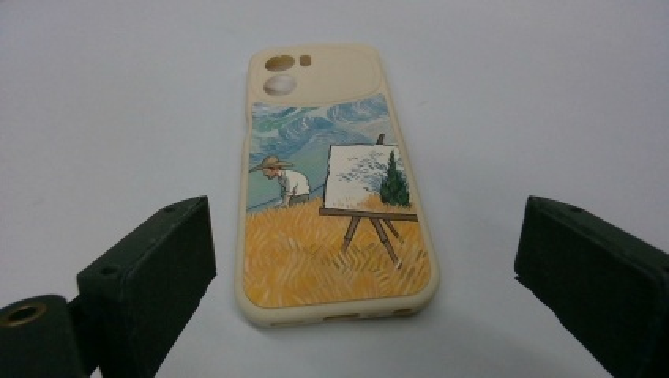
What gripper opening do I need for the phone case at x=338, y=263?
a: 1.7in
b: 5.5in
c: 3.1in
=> c
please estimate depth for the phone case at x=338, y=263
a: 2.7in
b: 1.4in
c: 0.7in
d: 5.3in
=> d
